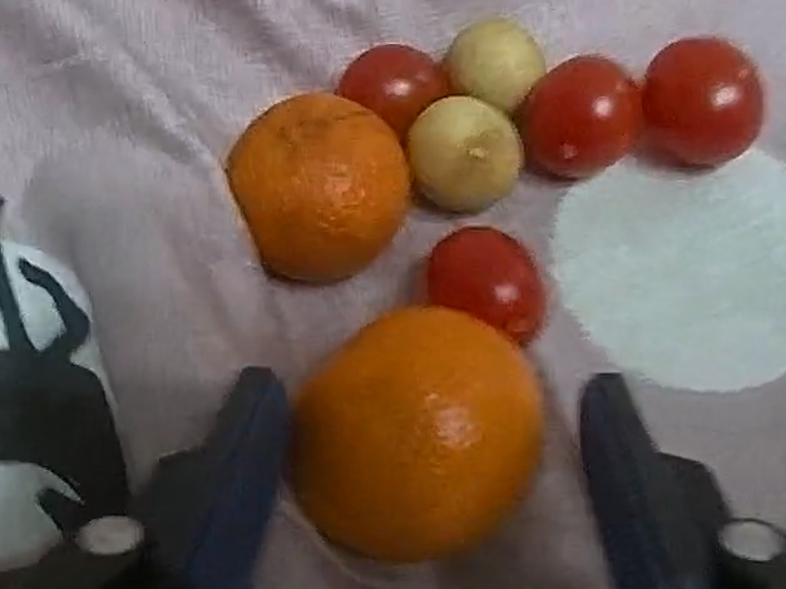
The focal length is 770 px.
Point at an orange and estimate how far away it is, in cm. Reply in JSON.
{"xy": [423, 422], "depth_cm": 11.0}
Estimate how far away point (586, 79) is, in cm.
17.4
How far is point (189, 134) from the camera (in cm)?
15.8
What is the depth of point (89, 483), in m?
0.132
